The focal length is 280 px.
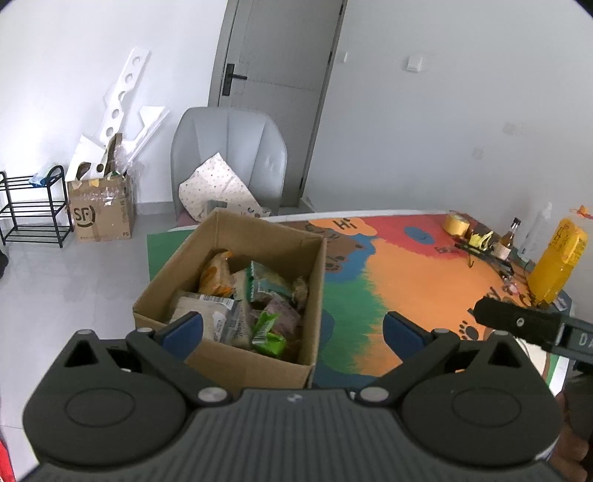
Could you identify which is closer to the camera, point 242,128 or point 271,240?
point 271,240

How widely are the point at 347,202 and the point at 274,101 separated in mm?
923

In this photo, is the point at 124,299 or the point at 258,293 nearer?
the point at 258,293

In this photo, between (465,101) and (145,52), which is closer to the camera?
(465,101)

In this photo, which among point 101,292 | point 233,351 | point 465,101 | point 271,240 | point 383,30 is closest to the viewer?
point 233,351

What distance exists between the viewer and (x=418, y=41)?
1104 millimetres

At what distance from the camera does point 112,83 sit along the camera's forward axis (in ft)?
4.002

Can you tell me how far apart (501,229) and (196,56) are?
6.463 ft

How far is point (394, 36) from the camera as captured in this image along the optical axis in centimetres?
123.4

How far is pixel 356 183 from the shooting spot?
176.8cm

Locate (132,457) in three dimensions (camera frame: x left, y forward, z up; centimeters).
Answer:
(3.1, 3.4, -4.0)

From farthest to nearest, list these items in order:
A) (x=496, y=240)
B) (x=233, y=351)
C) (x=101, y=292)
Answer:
(x=101, y=292) → (x=496, y=240) → (x=233, y=351)

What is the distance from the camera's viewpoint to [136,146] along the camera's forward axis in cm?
142.3

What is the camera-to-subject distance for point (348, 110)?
173.2cm

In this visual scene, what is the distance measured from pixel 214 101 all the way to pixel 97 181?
931 millimetres

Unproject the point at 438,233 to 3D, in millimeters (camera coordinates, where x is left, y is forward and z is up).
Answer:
(-430, 742, 44)

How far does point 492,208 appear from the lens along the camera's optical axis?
3.175 ft

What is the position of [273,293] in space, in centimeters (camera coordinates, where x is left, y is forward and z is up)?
(2.4, 32.5, -5.4)

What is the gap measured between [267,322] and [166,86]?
5.909 ft

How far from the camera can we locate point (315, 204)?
87.93 inches

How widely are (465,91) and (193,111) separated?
1.224 metres

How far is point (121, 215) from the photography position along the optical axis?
1.471 metres

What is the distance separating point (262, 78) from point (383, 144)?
966 millimetres
